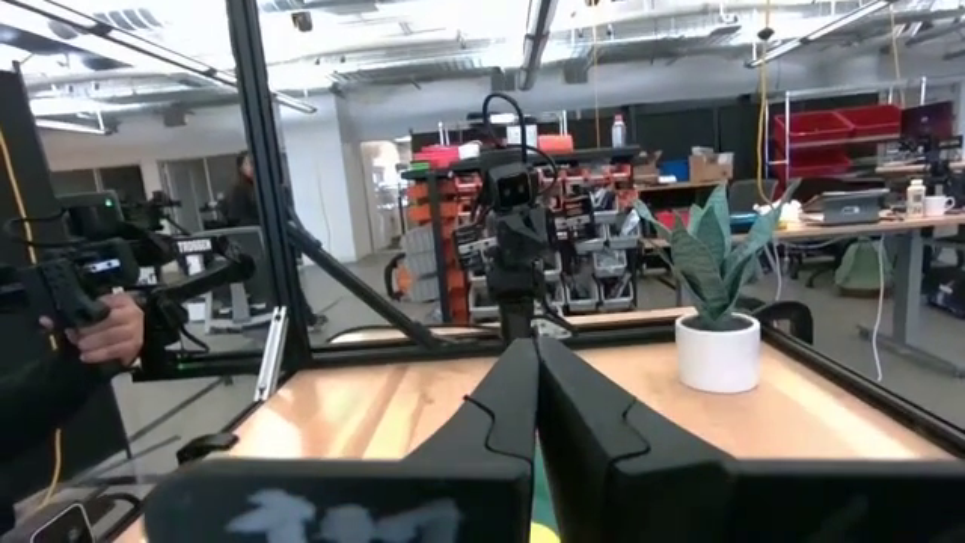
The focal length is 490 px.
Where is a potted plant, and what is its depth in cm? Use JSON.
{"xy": [712, 261], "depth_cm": 55.2}
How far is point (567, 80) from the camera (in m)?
4.63
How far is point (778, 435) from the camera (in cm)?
47.4
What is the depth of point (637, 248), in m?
2.24
